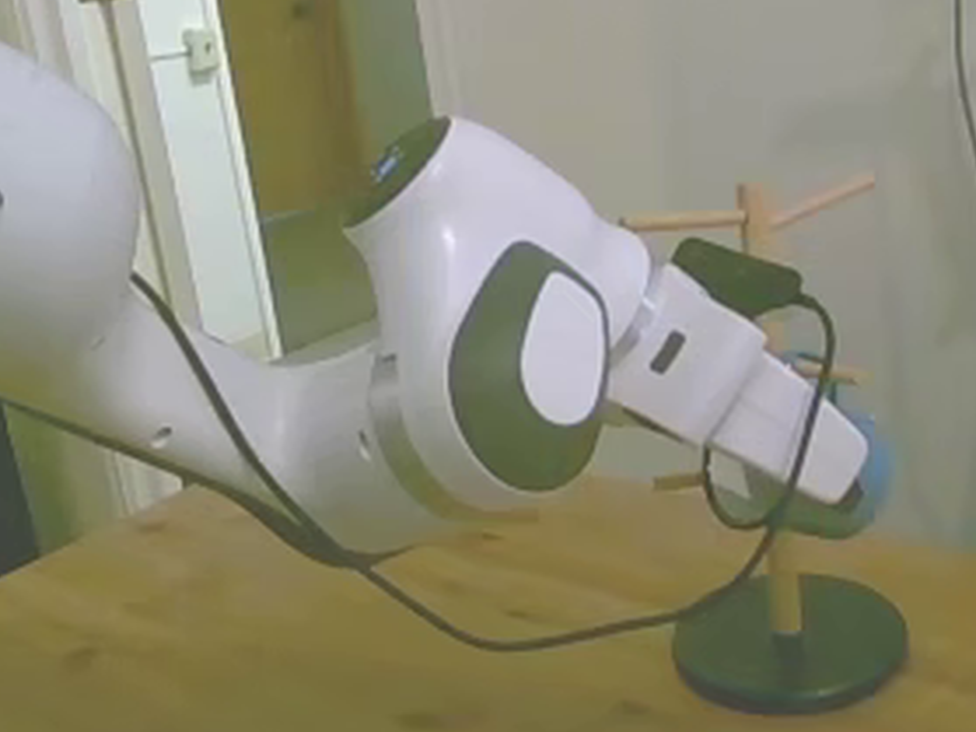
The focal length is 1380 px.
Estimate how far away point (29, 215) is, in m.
0.45
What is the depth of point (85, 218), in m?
0.47
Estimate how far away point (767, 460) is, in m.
0.63
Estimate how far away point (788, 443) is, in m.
0.64
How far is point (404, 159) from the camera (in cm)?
61.8
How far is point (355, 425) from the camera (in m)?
0.60
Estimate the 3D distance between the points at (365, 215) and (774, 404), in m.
0.21
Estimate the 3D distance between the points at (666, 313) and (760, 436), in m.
0.07
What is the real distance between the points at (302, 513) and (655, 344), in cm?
18.4
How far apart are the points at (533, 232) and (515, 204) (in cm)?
1.5
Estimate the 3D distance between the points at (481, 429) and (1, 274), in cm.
19.9
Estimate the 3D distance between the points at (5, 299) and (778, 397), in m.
0.34
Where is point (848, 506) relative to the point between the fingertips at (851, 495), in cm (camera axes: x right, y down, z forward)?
-0.4, 0.4, -1.0
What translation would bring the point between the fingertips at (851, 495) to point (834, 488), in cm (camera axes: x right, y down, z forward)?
-4.0, -2.7, -14.1
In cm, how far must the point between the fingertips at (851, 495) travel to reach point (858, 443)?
15.0
